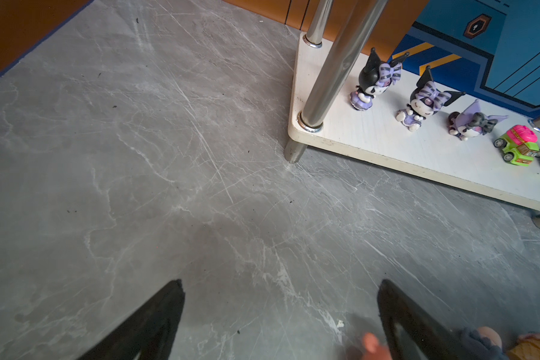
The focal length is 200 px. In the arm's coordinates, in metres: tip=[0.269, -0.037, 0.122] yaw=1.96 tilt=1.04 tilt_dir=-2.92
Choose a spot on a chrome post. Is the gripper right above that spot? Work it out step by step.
Chrome post: at (315, 34)
Going straight down, the gripper lands at: (245, 301)
Offset right in the picture ≈ 0.062 m
Offset up in the picture ≈ 0.310 m
Picture right, in the arm's axes = (cos(yaw), sin(yaw)) = (cos(1.96), sin(1.96)) = (-0.379, 0.925)
Picture up, in the arm's axes = (-sin(yaw), cos(yaw)) = (-0.925, -0.379)
Move = offset right × picture right + offset up × picture up = 0.062 × (-0.379, 0.925) + 0.310 × (-0.925, -0.379) = (-0.310, -0.060) m
Target = tip + move = (0.269, -0.037) + (-0.310, -0.060) = (-0.041, -0.097) m
Length of the move = √((-0.310)² + (-0.060)²) = 0.316 m
Lined up (within 0.02 m)? 0.316 ≥ 0.02, so no
